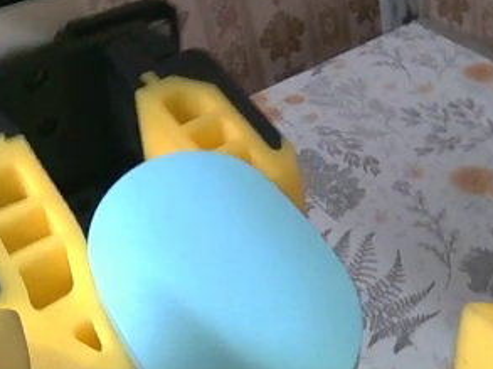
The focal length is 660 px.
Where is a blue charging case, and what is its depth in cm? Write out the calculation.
Pixel: (234, 310)
Endpoints: (136, 368), (317, 232)
Size in pixels = sqrt((317 - 136)**2 + (368 - 232)**2) = 226 px
Physical size ~ 4.0 cm
Distance from the camera = focal length * physical size / size in pixels = 660 * 4.0 / 226 = 11.7 cm
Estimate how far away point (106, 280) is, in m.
0.120
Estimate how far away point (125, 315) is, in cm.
11.7
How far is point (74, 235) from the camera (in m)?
0.137
